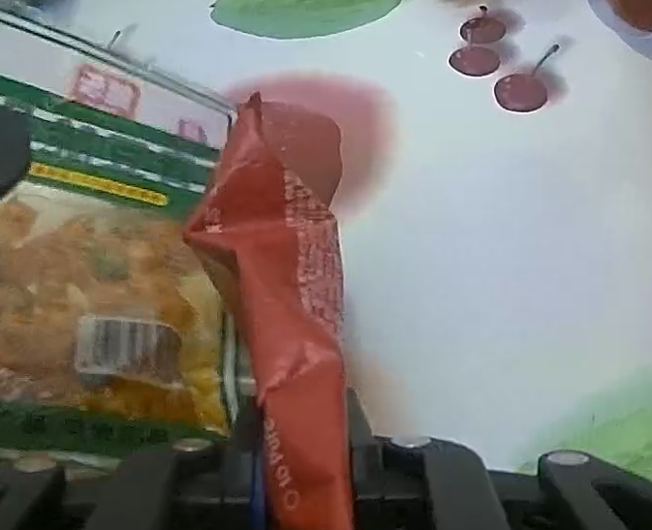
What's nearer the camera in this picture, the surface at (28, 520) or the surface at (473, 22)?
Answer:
surface at (28, 520)
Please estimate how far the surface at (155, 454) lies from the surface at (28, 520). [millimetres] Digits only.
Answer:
22
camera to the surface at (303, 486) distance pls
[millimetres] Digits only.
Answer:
97
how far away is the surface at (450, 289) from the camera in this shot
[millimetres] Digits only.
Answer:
194
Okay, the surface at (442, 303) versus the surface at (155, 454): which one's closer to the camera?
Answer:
surface at (155, 454)
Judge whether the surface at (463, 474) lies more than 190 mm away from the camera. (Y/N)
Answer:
N
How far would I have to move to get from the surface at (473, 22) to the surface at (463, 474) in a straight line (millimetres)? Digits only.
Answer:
224
